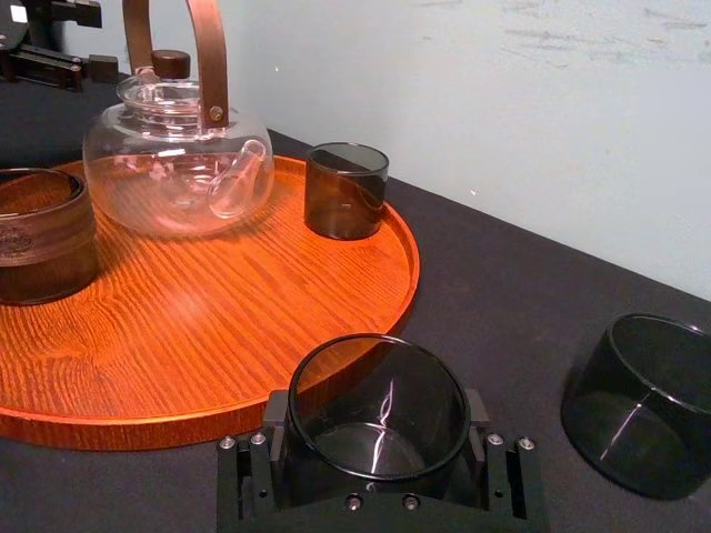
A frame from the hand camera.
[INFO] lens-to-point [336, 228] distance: 0.35 meters
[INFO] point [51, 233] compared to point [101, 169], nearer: point [51, 233]
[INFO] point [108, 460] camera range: 0.19 meters
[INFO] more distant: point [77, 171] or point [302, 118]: point [302, 118]
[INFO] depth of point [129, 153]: 0.30 meters
